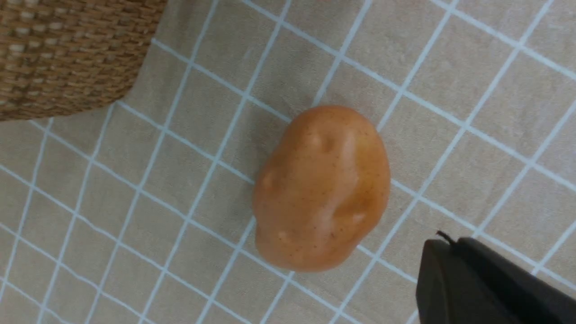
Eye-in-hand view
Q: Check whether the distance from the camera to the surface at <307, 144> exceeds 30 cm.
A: No.
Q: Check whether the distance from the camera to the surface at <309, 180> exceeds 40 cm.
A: No.
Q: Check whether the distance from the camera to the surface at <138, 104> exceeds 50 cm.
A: No.
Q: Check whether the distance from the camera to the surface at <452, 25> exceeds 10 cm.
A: Yes.
